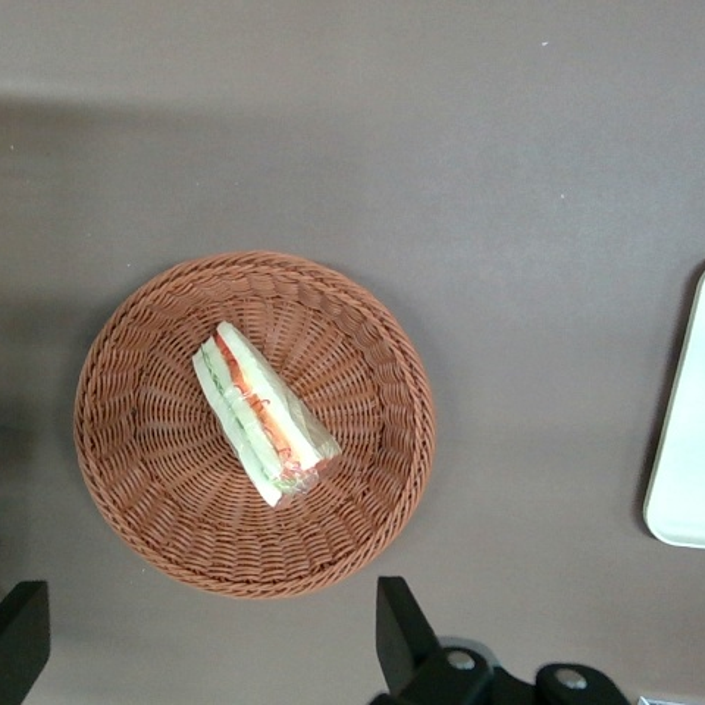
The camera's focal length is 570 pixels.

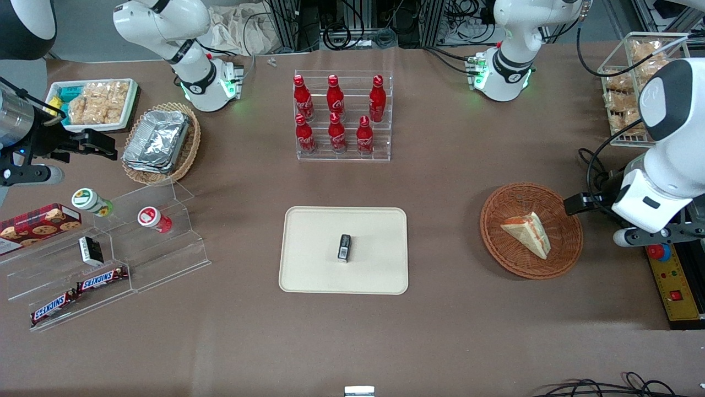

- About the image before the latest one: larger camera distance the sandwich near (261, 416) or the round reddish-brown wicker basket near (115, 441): The round reddish-brown wicker basket.
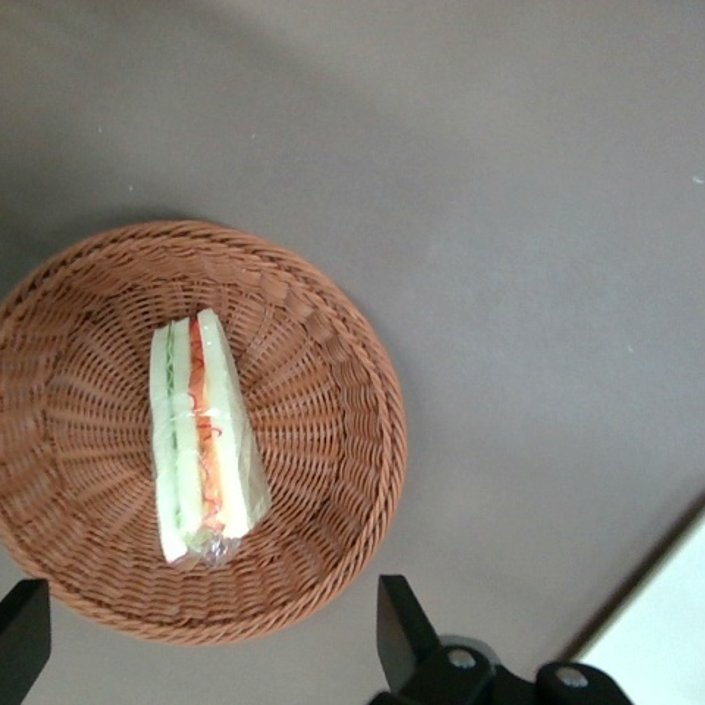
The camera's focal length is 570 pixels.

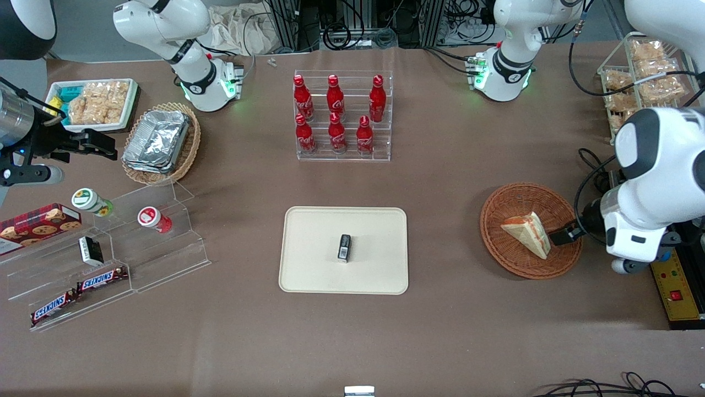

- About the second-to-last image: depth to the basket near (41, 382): 399 mm.
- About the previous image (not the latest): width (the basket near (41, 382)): 288 mm.
